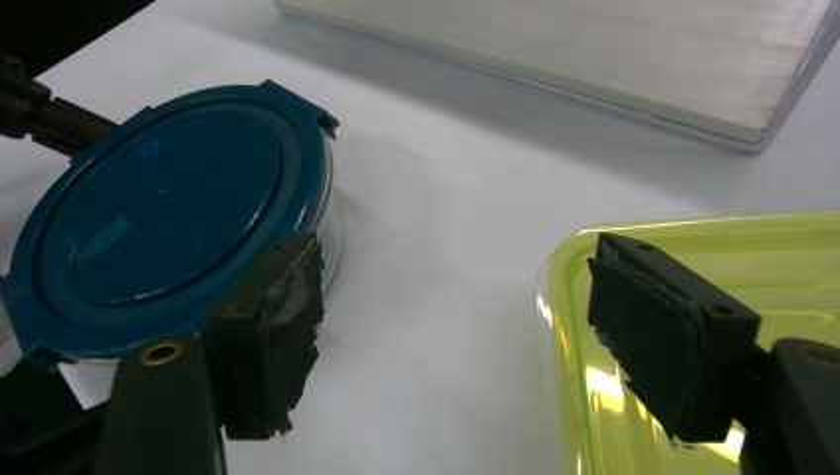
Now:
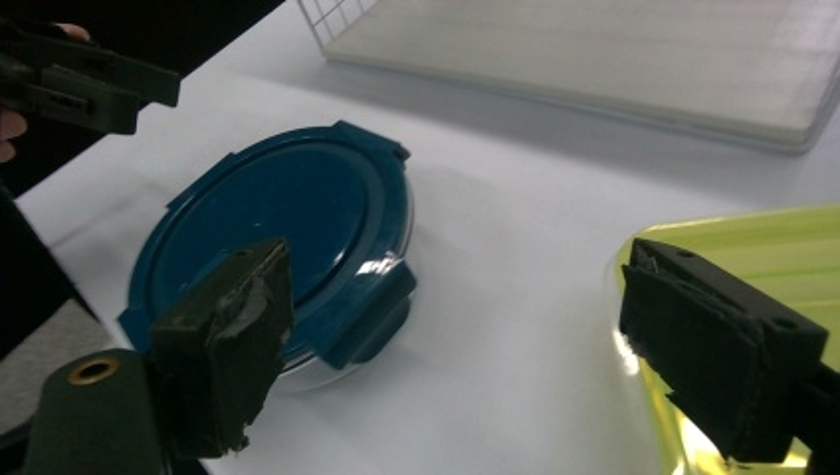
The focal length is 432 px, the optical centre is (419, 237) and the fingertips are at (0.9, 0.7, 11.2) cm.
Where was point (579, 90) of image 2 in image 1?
[538, 66]
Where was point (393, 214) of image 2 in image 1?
[307, 186]
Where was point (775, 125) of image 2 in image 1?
[733, 121]
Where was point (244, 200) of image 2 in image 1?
[152, 163]
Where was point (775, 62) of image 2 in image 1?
[741, 53]
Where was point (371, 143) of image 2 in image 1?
[296, 108]
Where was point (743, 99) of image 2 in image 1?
[705, 91]
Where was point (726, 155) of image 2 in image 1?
[680, 150]
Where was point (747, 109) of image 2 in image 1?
[708, 102]
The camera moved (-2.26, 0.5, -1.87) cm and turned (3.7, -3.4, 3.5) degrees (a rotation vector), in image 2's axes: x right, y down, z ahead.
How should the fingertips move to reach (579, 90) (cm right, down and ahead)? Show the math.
Match in image 1: (538, 66)
Lens distortion: small
With the camera's turn undone = (538, 66) rotated by (-3.7, 3.4, -3.5) degrees = (553, 87)
Shift in x = 553 - 579 = -26 px
Pixels from centre = 553 - 419 = 134 px
Depth = (focal length * move right - pixels from centre * move ahead) / shift = (432 * (-2.26) - 134 * (-1.87)) / (-26) = (-976.32 - (-250.58)) / (-26) = -725.74 / (-26) = 27.9 cm
Right of the camera = (x - centre x) * depth / focal length = (579 - 419) * 27.9 / 432 = 10.3 cm
Down from the camera = (y - centre y) * depth / focal length = (90 - 237) * 27.9 / 432 = -9.5 cm
Offset = (right, down, depth) - fingertips = (10.3, -9.5, 27.9) - (0.9, 0.7, 11.2) = (9.4, -10.2, 16.7) cm
Between the fingers? no
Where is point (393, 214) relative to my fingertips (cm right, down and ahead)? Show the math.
Match in image 1: (307, 186)
Lens distortion: small
With the camera's turn undone = (307, 186) rotated by (-3.7, 3.4, -3.5) degrees = (332, 221)
Shift in x = 332 - 393 = -61 px
Pixels from centre = 332 - 419 = -87 px
Depth = (focal length * move right - pixels from centre * move ahead) / shift = (432 * (-2.26) - (-87) * (-1.87)) / (-61) = (-976.32 - 162.69) / (-61) = -1139.01 / (-61) = 18.7 cm
Right of the camera = (x - centre x) * depth / focal length = (393 - 419) * 18.7 / 432 = -1.1 cm
Down from the camera = (y - centre y) * depth / focal length = (214 - 237) * 18.7 / 432 = -1.0 cm
Offset = (right, down, depth) - fingertips = (-1.1, -1.0, 18.7) - (0.9, 0.7, 11.2) = (-2.0, -1.7, 7.5) cm
Between the fingers? no
